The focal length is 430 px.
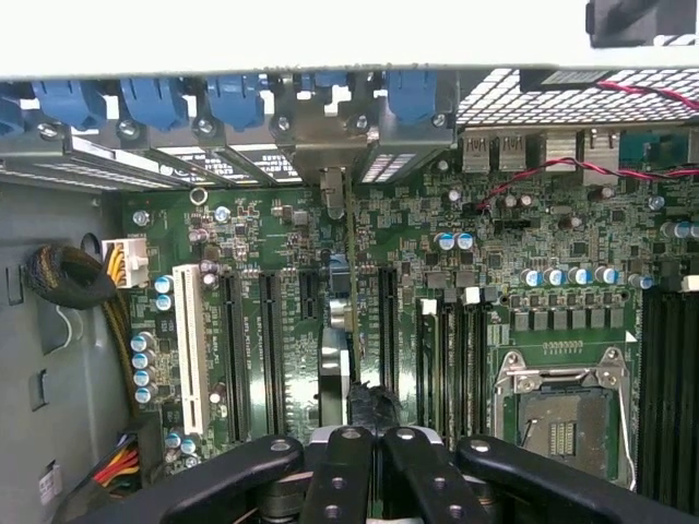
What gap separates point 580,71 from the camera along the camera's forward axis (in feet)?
0.25

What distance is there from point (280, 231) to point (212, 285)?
0.04 m

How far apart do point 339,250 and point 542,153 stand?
108mm

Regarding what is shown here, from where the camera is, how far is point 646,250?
229 millimetres

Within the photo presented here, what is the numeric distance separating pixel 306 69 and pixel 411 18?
19 mm

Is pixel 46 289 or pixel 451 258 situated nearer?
pixel 46 289

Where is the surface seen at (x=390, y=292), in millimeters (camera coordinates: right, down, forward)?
(22, 13, 225)

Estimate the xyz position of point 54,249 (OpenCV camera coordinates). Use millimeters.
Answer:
(-116, -7, 168)

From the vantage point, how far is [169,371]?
0.23 metres

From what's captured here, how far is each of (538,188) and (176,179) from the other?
0.18 metres

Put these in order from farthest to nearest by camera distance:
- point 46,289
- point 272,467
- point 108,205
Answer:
1. point 108,205
2. point 46,289
3. point 272,467

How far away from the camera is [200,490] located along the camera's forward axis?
0.08 meters

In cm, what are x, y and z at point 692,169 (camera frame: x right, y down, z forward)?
(17.1, -4.8, 21.1)

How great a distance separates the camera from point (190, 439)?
22.8 centimetres

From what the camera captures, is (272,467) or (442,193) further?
(442,193)

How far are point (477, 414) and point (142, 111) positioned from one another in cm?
21.3

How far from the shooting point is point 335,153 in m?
0.12

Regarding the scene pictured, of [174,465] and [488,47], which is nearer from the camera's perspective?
[488,47]

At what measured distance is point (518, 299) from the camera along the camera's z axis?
9.01 inches

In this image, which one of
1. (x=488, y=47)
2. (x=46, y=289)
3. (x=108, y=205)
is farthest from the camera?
(x=108, y=205)

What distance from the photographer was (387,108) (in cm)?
11.2

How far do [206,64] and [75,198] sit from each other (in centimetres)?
15.8

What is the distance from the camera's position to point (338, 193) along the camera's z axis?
15.3cm
